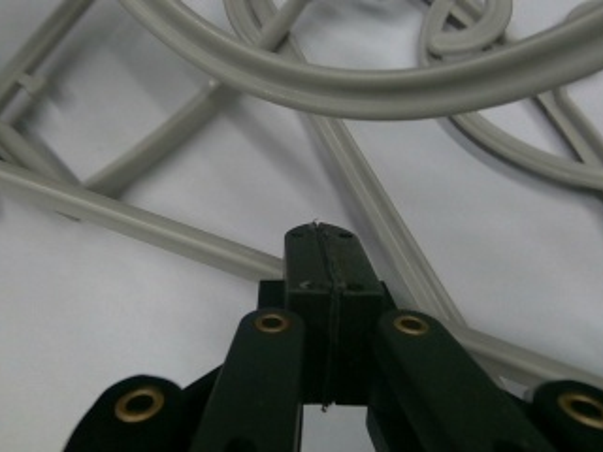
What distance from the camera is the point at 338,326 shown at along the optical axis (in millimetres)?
76

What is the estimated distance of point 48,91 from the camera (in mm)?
183

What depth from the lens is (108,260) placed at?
145 mm

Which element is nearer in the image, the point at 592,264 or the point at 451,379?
the point at 451,379

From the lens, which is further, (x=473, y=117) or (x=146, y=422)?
(x=473, y=117)

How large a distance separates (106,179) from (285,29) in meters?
0.11

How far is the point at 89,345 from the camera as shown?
130mm

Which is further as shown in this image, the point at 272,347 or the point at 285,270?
the point at 285,270

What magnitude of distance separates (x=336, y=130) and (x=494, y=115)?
7.0 cm

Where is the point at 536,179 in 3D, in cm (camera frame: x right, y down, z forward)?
(9.3, -1.8, 16.7)

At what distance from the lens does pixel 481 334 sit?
0.402 ft

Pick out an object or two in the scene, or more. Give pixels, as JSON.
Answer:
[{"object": "hanger bar", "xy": [112, 221]}]

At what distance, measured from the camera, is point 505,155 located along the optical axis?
170 mm

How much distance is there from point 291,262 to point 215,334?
0.06m

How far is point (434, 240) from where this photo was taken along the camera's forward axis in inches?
6.03

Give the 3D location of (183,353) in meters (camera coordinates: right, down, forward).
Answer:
(-0.038, 0.041, 0.130)

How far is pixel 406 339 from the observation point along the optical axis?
67 mm

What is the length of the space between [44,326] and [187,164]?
7.9 centimetres
